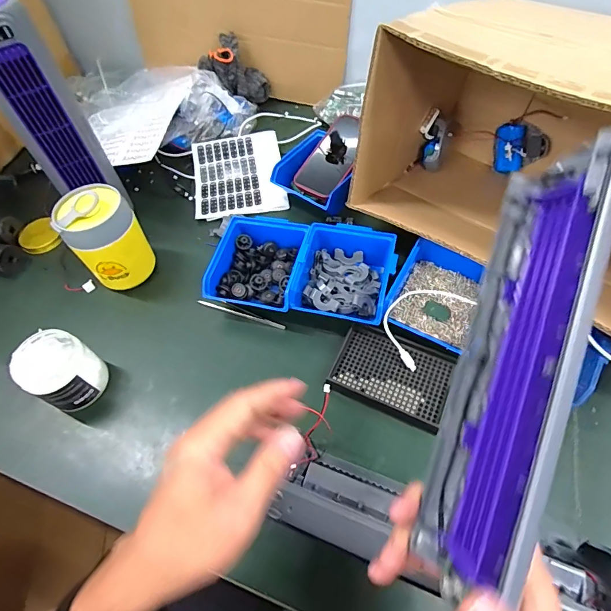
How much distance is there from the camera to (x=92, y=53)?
883 millimetres

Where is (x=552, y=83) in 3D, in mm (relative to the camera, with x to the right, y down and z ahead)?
(212, -191, 337)

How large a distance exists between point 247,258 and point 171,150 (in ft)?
1.062

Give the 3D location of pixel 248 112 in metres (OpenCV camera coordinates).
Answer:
(-0.115, -0.388, 0.773)

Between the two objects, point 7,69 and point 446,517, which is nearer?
point 446,517

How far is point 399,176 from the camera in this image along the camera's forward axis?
622mm

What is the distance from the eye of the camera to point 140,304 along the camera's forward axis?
578 millimetres

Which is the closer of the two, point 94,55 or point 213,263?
point 213,263

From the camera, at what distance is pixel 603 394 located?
45.5cm

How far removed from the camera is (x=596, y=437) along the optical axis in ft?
1.428

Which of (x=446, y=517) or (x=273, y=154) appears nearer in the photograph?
(x=446, y=517)

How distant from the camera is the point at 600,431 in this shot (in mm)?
439

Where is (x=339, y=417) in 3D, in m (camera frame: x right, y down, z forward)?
(0.039, 0.129, 0.453)

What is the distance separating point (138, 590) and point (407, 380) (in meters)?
0.325

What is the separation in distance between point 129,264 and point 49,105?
219 mm

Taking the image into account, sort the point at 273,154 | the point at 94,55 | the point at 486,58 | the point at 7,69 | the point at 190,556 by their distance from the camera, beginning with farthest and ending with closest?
the point at 94,55 > the point at 273,154 > the point at 7,69 > the point at 486,58 > the point at 190,556

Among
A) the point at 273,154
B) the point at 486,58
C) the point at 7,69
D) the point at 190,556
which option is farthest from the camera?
the point at 273,154

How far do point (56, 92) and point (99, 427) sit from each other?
0.421 metres

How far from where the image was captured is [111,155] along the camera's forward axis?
0.634 meters

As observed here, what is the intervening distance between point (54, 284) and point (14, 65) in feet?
0.993

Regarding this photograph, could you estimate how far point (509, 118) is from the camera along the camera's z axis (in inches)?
24.04

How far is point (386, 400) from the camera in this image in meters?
0.456

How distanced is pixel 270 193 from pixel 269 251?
0.155m
